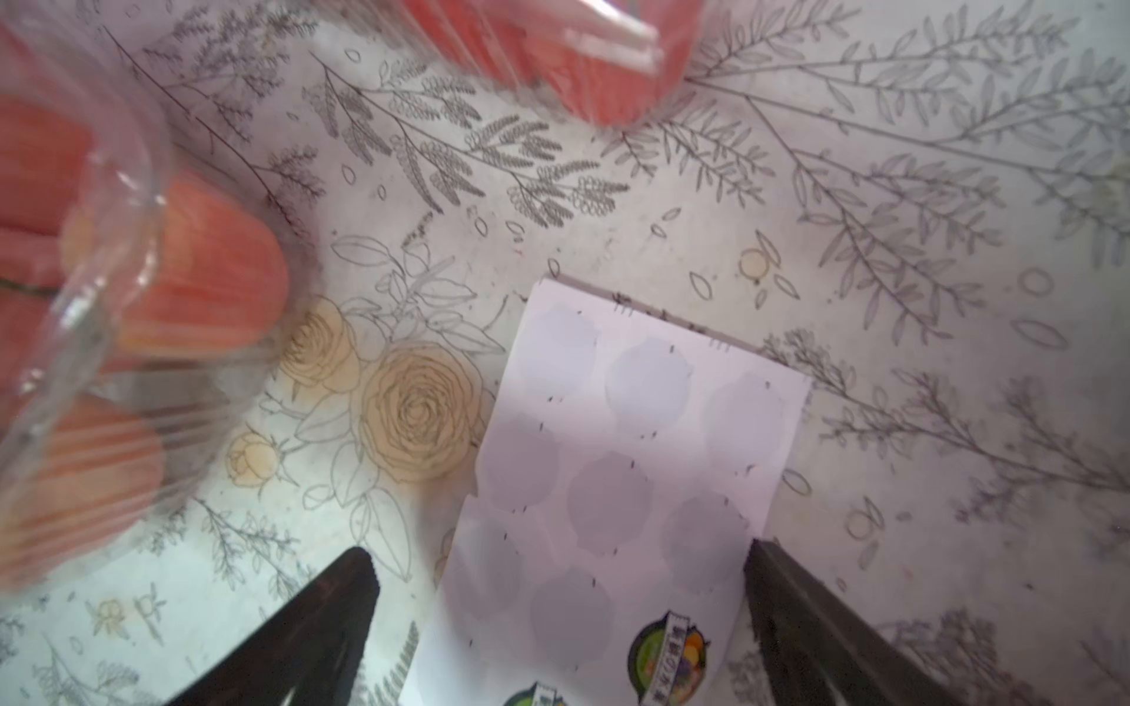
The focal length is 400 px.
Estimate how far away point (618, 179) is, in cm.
11.2
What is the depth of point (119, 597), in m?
0.129
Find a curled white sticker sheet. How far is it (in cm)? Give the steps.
Location: (633, 454)
Endpoints: (478, 493), (743, 577)
Size in the image = sqrt((743 - 478)^2 + (577 - 493)^2) = 278 px
Real size ≈ 7.2 cm
Depth = focal length * real size / size in the image = 400 * 7.2 / 278 = 10.4 cm
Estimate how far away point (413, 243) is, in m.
0.120
